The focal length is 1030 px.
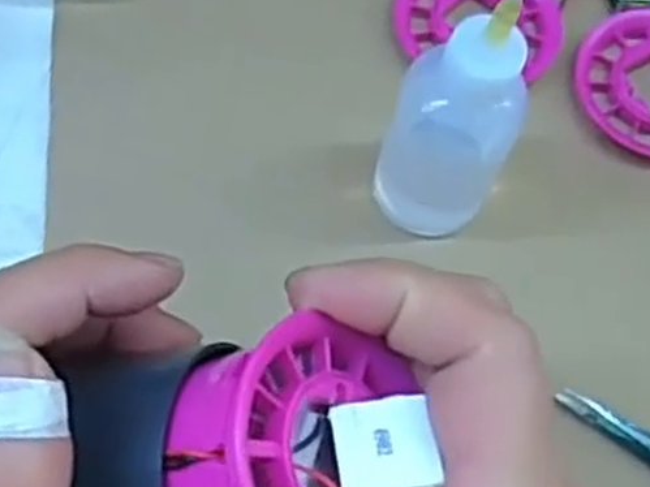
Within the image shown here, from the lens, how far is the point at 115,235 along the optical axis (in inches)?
12.90

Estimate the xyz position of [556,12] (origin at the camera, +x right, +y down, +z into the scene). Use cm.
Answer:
(8.0, -8.0, 35.6)

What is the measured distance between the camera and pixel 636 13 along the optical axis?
0.355 meters

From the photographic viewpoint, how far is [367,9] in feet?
1.207

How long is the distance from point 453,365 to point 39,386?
0.080 metres

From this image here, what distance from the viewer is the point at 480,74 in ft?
0.840

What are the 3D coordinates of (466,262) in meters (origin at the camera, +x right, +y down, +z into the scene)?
(0.044, 0.005, 0.324)

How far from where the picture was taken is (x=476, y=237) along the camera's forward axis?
0.326 meters

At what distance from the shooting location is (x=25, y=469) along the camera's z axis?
189mm

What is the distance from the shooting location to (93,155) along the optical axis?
33.6cm

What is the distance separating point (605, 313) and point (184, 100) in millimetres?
155

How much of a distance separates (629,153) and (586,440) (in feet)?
0.324

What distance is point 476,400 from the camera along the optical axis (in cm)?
20.1

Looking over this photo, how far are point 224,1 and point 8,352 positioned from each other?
0.198 m

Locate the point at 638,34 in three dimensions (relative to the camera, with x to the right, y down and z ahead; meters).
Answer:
(0.108, -0.073, 0.357)

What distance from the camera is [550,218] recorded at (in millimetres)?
331
